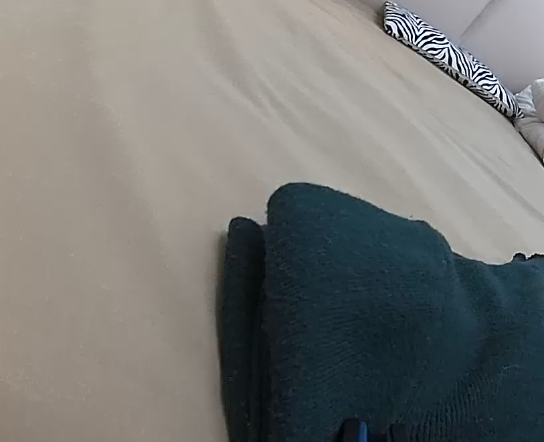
Question: Looking at this photo, is the surface at column 469, row 84 farther from the camera than the surface at column 336, row 424? Return a boolean.
Answer: True

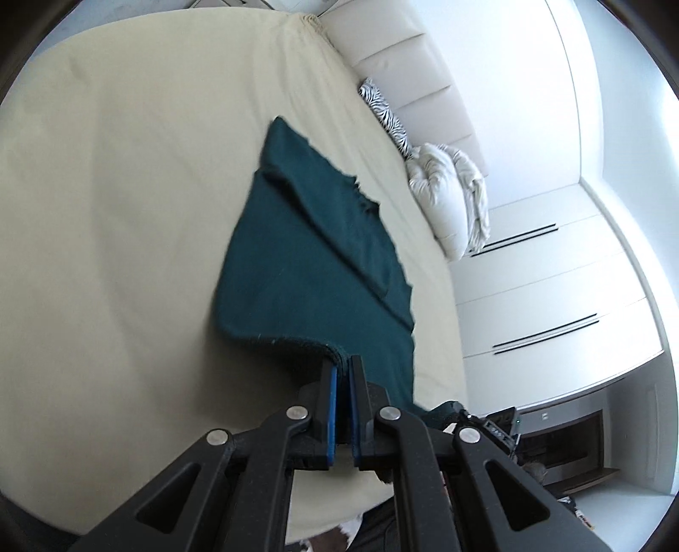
Question: Looking at this photo, is the surface at column 340, row 199 farther from the camera than the surface at column 502, row 223? Return a boolean.
Answer: False

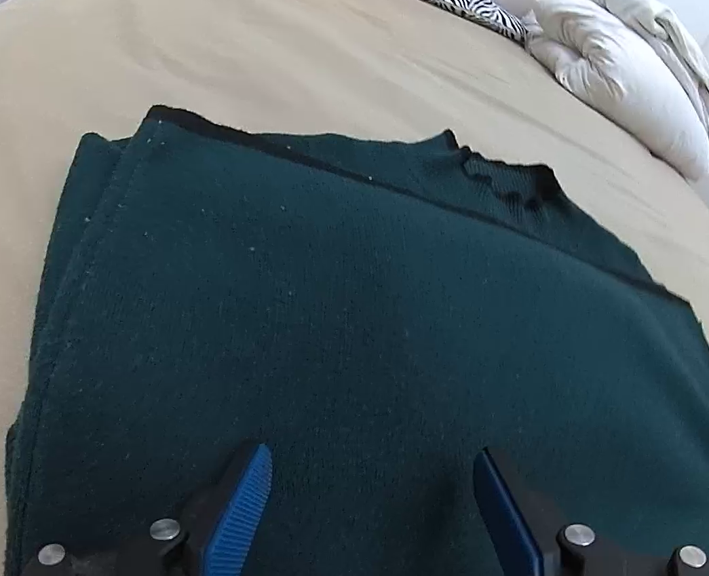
Question: Looking at this photo, is the surface at column 409, row 32 farther from the camera than the surface at column 27, row 422? Return a boolean.
Answer: True

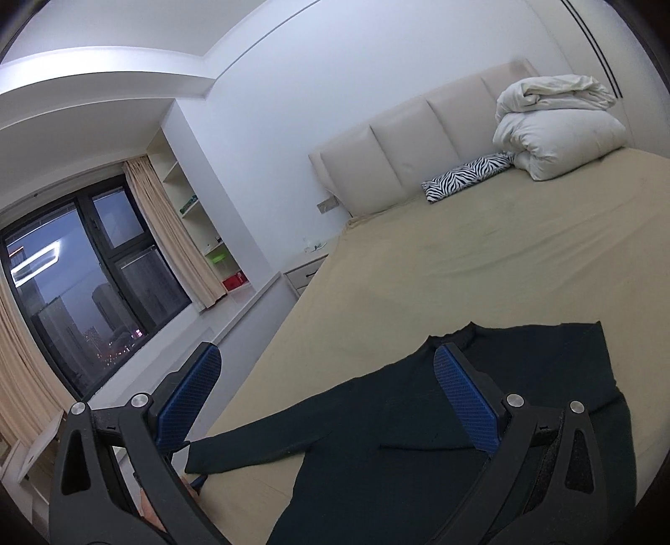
Question: Looking at this photo, is the surface at column 112, row 316 farther from the camera than the surface at column 489, row 135? Return a boolean.
Answer: True

